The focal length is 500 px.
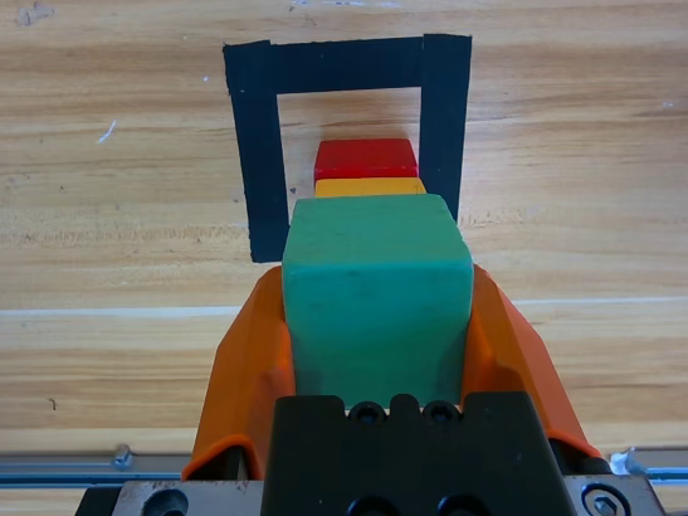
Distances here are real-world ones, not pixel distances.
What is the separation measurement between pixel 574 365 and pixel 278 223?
185 millimetres

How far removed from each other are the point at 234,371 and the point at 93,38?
0.577ft

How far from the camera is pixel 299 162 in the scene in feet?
0.745

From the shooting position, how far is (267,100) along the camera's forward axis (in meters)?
0.213

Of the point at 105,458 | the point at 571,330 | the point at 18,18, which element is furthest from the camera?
the point at 105,458

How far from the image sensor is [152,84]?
211 millimetres

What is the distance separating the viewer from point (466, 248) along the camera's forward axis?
0.105 m

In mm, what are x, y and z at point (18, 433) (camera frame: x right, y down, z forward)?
(-211, 114, 316)

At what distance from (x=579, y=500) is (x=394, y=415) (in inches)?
1.12

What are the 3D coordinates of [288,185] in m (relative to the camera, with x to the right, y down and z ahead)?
(-0.026, -0.034, 0.232)

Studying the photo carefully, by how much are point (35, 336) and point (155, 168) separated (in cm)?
13.2

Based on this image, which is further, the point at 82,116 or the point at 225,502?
the point at 82,116

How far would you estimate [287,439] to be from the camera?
73 mm

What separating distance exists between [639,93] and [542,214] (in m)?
0.065

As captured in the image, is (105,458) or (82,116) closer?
(82,116)

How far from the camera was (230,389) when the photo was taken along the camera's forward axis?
93 millimetres

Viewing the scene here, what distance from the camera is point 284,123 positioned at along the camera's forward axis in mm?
218

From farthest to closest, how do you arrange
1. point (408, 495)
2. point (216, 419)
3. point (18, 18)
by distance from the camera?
point (18, 18) → point (216, 419) → point (408, 495)

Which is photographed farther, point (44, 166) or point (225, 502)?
point (44, 166)

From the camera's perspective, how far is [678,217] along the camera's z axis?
0.237 meters

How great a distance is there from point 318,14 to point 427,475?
18.4cm

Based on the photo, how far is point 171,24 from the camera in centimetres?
19.9

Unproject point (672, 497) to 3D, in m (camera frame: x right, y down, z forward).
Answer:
(0.222, 0.163, 0.335)
